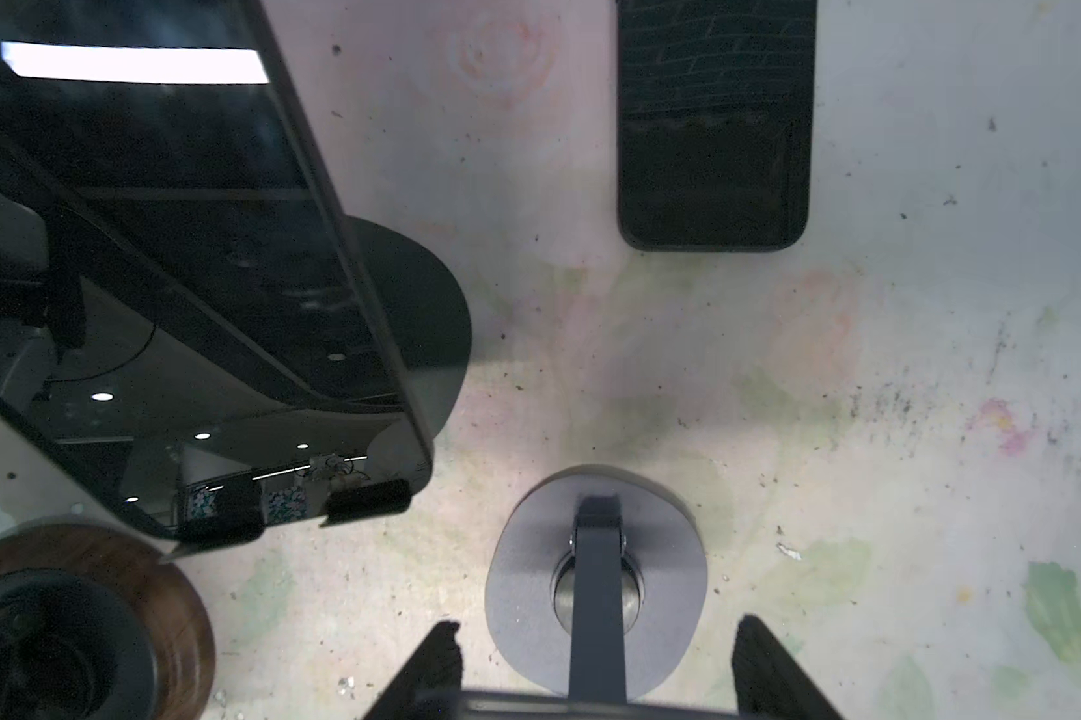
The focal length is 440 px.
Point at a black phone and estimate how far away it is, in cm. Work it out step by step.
Pixel: (718, 42)
Opposite edges: (619, 116), (811, 116)
Size in the image = 811 - 619 = 192 px
Actual size ≈ 7.1 cm
Depth = focal length · actual size / size in the image = 440 · 7.1 / 192 = 16.3 cm
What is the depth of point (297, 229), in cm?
7.4
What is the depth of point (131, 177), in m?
0.065
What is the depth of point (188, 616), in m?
0.158
